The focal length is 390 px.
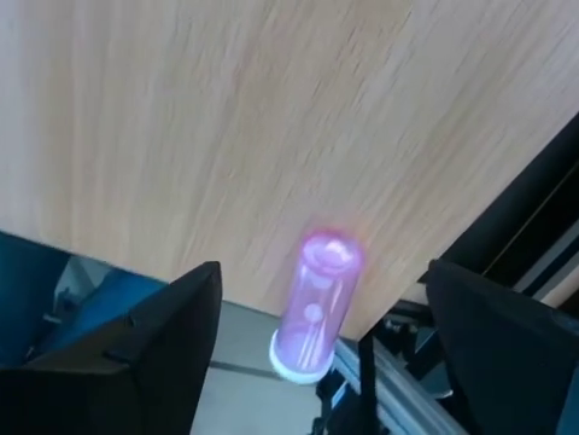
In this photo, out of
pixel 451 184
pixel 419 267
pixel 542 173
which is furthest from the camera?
pixel 542 173

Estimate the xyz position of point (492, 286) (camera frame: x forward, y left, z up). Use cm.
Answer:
(8.4, -4.4, -1.5)

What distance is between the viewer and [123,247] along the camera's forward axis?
156mm

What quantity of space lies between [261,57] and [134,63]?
0.036 m

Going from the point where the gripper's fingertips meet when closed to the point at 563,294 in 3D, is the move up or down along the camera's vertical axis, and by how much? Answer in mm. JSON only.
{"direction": "down", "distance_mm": 24}

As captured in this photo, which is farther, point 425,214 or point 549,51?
point 425,214

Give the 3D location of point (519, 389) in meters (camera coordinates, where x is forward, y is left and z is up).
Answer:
(0.069, -0.041, -0.031)

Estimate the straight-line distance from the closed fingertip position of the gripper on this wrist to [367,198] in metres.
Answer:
0.036

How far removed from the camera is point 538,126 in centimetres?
10.8

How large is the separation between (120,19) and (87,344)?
0.084 metres

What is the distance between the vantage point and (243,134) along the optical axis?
0.122 m

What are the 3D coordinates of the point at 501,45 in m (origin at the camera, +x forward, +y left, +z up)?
(0.098, -0.054, 0.044)

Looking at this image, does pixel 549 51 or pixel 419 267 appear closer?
pixel 549 51

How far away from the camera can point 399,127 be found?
0.114 m

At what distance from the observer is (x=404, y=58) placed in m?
0.103

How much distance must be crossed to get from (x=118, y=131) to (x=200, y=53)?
0.039 metres

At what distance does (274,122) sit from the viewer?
118 millimetres

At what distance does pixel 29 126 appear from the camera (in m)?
0.128

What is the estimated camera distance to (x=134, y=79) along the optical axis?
0.375ft

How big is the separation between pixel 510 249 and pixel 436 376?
0.094 m

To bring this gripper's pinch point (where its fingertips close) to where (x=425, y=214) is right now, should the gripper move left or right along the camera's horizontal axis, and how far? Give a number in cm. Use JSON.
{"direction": "right", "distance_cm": 3.3}

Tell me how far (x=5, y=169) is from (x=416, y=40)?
0.464ft

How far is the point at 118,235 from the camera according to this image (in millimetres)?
153

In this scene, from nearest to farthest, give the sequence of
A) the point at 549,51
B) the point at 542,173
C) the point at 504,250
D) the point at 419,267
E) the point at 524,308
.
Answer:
1. the point at 524,308
2. the point at 549,51
3. the point at 419,267
4. the point at 542,173
5. the point at 504,250

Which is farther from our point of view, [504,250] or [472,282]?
[504,250]

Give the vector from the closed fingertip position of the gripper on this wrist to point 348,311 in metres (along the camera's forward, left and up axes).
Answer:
(0.059, -0.012, -0.021)

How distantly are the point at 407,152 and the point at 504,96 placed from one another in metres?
0.030
